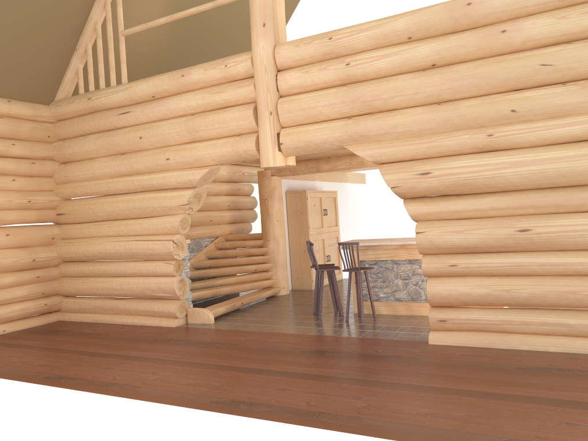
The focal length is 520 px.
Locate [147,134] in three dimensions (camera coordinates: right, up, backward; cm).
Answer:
(-262, 155, -925)

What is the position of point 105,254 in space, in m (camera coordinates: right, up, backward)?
(-3.58, -0.65, -9.83)

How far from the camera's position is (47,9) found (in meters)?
9.33

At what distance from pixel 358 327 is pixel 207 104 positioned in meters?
4.43

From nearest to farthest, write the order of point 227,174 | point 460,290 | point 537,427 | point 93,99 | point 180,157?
point 537,427
point 460,290
point 180,157
point 93,99
point 227,174

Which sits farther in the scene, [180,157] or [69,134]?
[69,134]

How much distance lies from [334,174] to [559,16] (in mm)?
9517

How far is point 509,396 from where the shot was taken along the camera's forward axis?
4838mm

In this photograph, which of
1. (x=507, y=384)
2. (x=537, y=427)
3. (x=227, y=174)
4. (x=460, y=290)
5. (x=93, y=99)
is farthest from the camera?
(x=227, y=174)

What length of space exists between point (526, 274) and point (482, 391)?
2.01 metres

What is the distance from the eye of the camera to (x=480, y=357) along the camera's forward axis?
612 cm

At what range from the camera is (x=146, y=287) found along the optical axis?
30.8 ft

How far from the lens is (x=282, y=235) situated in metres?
12.1

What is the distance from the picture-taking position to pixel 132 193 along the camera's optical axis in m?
9.75

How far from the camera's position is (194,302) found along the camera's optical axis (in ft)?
38.0

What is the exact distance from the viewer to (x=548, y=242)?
6222mm

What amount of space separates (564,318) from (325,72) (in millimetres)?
4565

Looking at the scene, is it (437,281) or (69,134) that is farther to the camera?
(69,134)

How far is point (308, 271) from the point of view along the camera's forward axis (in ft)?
41.1

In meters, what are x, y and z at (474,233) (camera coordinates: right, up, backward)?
(2.30, -0.16, -6.60)

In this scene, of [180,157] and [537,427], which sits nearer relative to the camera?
[537,427]

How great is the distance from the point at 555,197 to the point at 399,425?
356cm

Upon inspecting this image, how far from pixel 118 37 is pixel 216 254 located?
5.10 m
